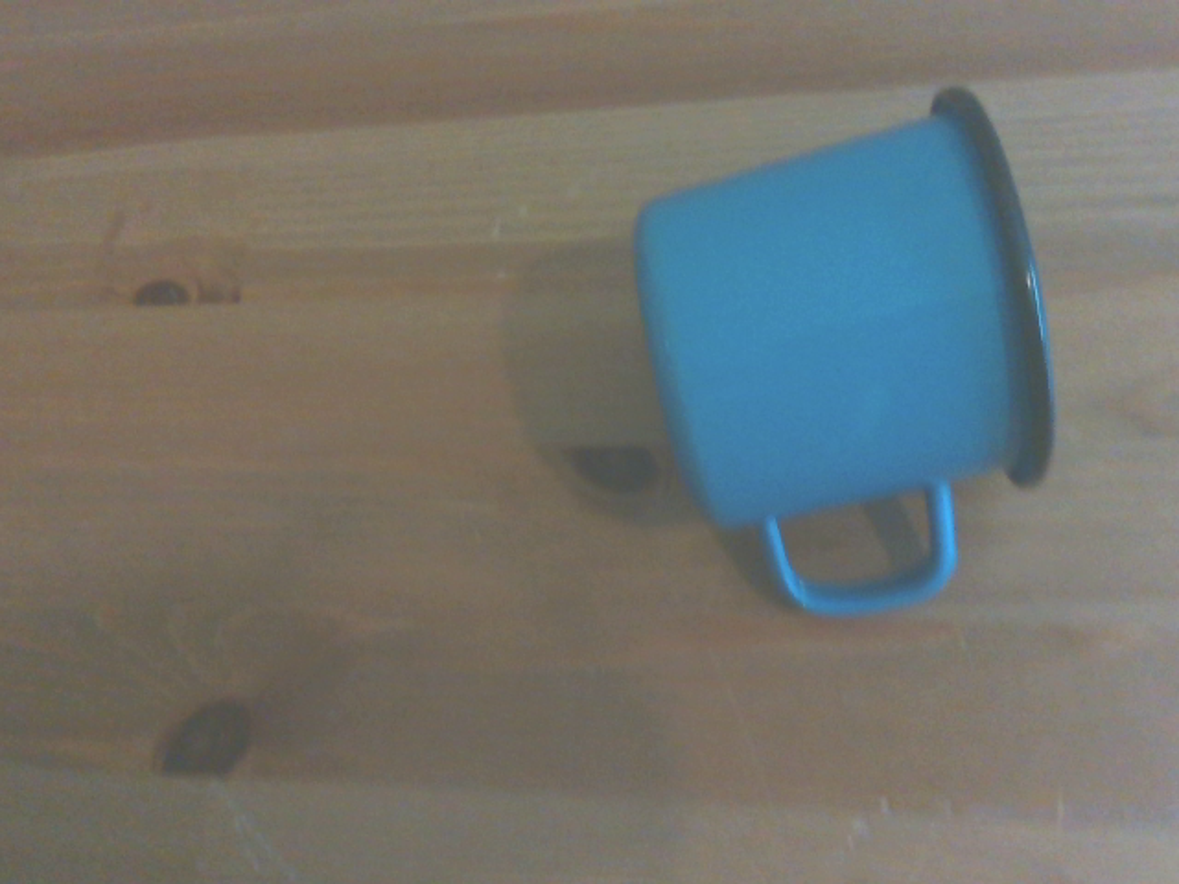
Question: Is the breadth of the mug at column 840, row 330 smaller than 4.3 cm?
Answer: No

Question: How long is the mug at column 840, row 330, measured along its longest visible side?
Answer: Roughly 11.7 cm

